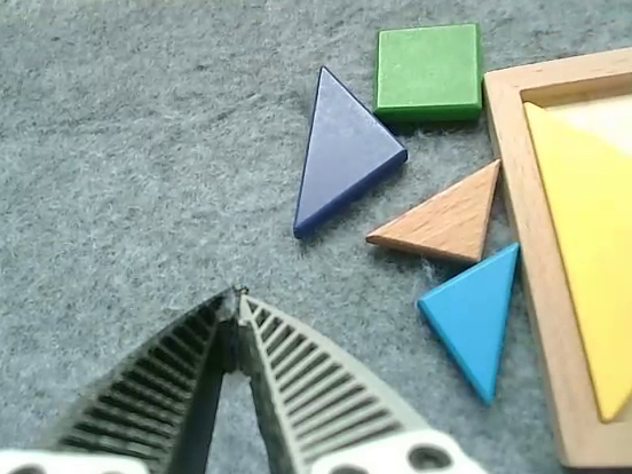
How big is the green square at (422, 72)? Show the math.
Actual size ≈ 3.4 cm
Edge pixels: (376, 72), (481, 72)
Size in pixels = 481 - 376 = 105 px
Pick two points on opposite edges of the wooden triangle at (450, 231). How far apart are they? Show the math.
Actual size ≈ 2.2 cm
Edge pixels: (431, 198), (468, 262)
Size in pixels = √((468 - 431)² + (262 - 198)²) = 74 px
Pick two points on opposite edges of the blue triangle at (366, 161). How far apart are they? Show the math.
Actual size ≈ 3.1 cm
Edge pixels: (307, 151), (398, 167)
Size in pixels = √((398 - 307)² + (167 - 151)²) = 92 px
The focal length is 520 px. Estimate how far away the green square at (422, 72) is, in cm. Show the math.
Depth = focal length · actual size / size in pixels = 520 · 3.4 / 105 = 16.8 cm
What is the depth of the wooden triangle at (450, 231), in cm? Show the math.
Depth = focal length · actual size / size in pixels = 520 · 2.2 / 74 = 15.5 cm
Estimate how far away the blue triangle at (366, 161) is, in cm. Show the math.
Depth = focal length · actual size / size in pixels = 520 · 3.1 / 92 = 17.5 cm
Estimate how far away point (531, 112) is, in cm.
16.1
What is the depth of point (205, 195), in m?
0.191
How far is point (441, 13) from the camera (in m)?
0.193
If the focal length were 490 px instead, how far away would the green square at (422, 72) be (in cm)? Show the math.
Depth = focal length · actual size / size in pixels = 490 · 3.4 / 105 = 15.9 cm
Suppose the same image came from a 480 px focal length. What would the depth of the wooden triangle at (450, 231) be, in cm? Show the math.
Depth = focal length · actual size / size in pixels = 480 · 2.2 / 74 = 14.3 cm
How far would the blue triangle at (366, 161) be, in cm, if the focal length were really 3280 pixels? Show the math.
Depth = focal length · actual size / size in pixels = 3280 · 3.1 / 92 = 110.5 cm
